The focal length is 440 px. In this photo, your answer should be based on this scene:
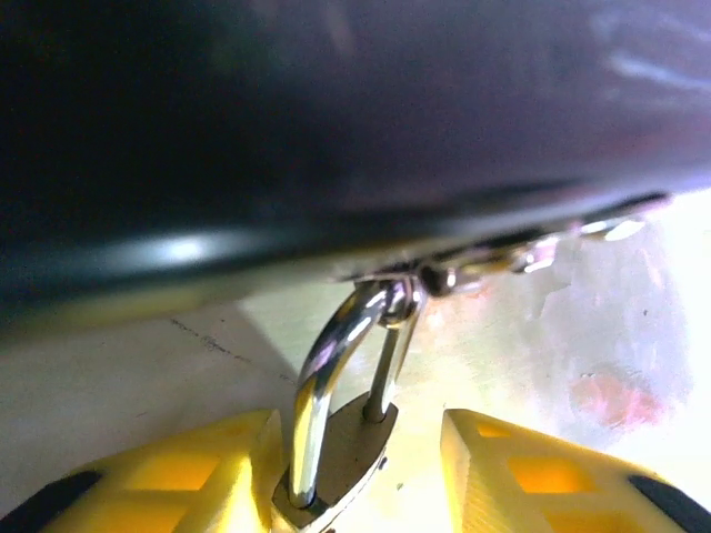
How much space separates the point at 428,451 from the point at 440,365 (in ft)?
0.080

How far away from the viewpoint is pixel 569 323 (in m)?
0.173

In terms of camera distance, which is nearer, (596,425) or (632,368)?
(596,425)

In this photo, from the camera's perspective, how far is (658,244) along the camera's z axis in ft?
0.762

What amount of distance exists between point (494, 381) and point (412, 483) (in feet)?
0.146

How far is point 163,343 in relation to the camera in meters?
0.087

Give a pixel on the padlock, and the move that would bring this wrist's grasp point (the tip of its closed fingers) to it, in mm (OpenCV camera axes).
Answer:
[334,464], offset (-5, 6, -17)

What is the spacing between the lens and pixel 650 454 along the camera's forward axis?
0.201 metres

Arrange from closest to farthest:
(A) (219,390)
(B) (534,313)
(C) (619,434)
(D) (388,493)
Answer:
(A) (219,390) → (D) (388,493) → (B) (534,313) → (C) (619,434)

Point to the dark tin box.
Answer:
(334, 123)

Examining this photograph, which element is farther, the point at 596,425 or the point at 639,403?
the point at 639,403

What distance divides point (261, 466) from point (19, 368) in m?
0.045

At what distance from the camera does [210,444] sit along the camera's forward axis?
73mm

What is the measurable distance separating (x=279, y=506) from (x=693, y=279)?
284 mm

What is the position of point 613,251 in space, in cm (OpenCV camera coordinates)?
(12.1, -0.7, 20.2)

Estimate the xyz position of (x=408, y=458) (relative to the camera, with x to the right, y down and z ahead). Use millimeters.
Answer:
(15, 53, 120)

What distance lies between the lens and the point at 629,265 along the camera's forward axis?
0.210m

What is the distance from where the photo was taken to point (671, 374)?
224 mm

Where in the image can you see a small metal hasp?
(428,279)

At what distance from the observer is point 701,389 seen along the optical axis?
0.244m
